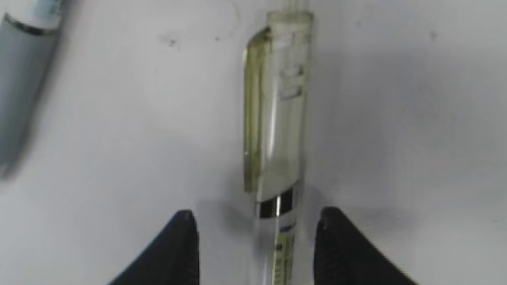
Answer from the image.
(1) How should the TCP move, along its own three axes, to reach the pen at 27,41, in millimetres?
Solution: left by 52, up by 48 and forward by 6
